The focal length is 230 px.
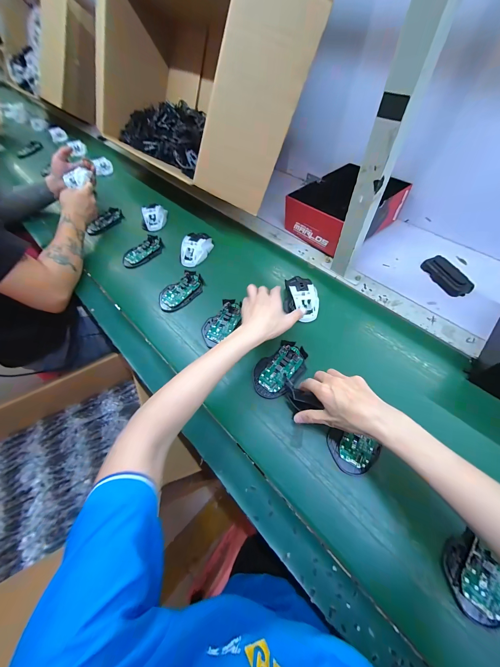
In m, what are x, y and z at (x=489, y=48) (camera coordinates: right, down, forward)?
(0.407, -0.486, 0.397)

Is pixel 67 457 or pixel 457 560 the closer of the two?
pixel 457 560

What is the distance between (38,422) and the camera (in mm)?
702

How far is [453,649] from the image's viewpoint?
33.5 cm

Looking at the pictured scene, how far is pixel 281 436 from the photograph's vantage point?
380 mm

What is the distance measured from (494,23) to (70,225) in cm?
88.3

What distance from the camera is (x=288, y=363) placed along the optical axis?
431 millimetres

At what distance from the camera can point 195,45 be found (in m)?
0.775

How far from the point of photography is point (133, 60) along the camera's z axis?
2.314 ft

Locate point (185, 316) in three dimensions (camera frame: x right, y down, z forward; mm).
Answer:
(-143, -37, 514)

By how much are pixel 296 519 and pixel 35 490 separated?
713 mm

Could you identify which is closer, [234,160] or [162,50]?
[234,160]

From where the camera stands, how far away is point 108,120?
74.1 cm

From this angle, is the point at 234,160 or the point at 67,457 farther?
the point at 67,457

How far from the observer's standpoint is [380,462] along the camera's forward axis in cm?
34.3

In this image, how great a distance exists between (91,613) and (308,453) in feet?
0.948

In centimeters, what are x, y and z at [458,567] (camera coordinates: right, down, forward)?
(25.4, 28.5, 28.4)

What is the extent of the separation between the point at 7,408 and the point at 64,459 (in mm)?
200

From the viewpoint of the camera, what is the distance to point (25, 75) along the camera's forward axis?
1024 millimetres

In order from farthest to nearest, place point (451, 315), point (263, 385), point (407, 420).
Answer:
point (451, 315), point (263, 385), point (407, 420)

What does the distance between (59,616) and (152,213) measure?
29.68 inches

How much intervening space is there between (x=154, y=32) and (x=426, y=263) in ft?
3.672

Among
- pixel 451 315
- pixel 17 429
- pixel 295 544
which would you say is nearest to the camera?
pixel 295 544
